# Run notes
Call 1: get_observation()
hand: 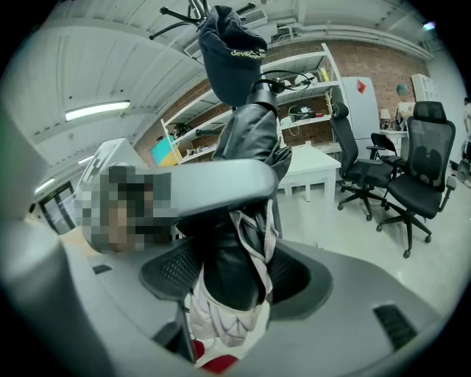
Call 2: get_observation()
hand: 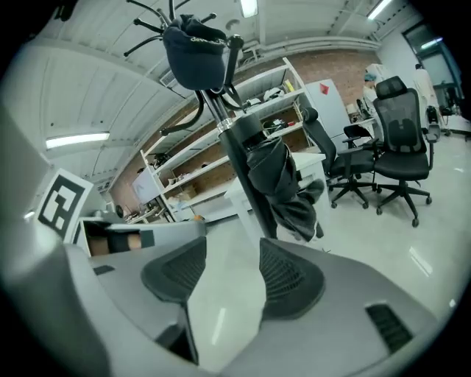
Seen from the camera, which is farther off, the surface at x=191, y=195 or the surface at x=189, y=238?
The surface at x=191, y=195.
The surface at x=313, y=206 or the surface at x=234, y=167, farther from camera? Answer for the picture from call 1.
The surface at x=313, y=206.
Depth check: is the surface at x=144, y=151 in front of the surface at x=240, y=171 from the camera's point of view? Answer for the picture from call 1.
No.
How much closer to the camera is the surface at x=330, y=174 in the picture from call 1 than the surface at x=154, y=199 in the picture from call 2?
2.107 m.
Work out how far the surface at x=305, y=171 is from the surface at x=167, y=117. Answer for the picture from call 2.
Approximately 2.914 m.
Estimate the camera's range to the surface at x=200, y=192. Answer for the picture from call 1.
Approximately 0.070 m.
